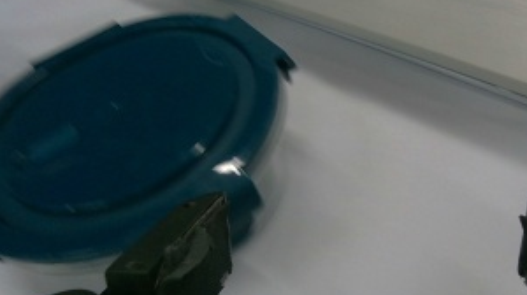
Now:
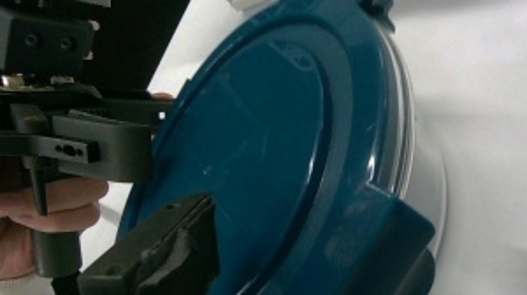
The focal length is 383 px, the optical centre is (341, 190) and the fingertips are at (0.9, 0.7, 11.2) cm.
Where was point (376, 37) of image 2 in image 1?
[279, 82]
